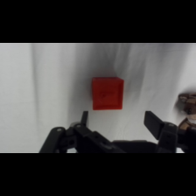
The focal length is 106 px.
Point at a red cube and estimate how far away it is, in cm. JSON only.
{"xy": [108, 93], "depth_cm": 18.2}
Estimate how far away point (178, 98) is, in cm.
24.5
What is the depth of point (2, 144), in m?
0.270
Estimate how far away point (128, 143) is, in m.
0.087
